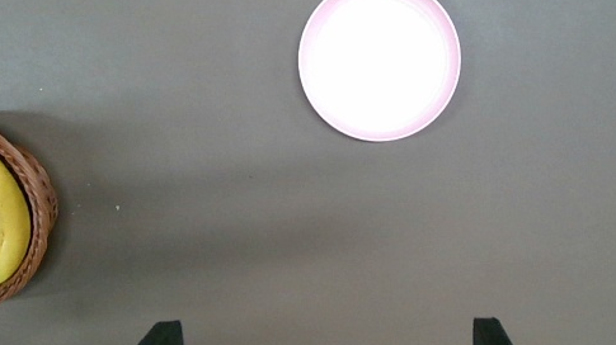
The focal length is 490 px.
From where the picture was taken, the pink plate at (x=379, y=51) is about 60.5 centimetres away.
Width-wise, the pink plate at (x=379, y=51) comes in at 19.7 centimetres.
